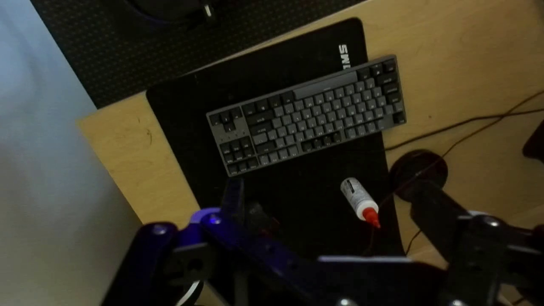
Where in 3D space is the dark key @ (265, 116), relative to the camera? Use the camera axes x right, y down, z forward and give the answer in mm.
-12, -71, 576

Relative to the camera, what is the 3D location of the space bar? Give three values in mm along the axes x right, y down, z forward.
136, -137, 566

